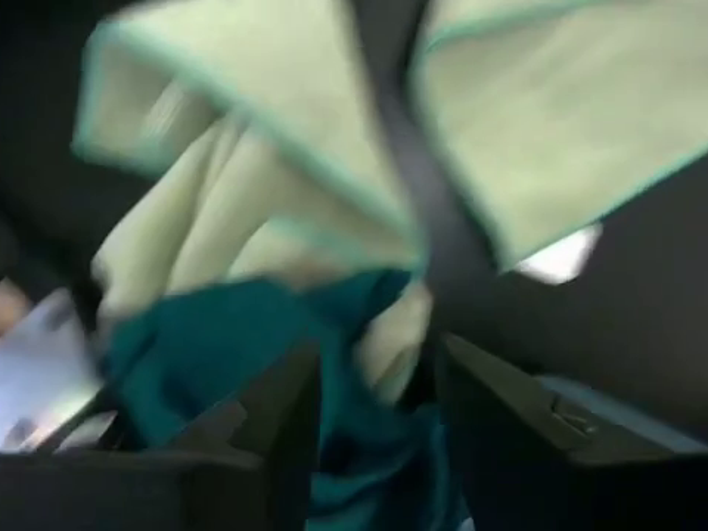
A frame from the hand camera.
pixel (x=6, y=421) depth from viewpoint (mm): 225
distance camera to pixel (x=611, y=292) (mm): 285
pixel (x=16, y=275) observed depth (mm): 227
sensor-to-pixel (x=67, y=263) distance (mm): 240
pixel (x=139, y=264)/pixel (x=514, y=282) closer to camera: pixel (x=139, y=264)
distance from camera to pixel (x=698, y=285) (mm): 289
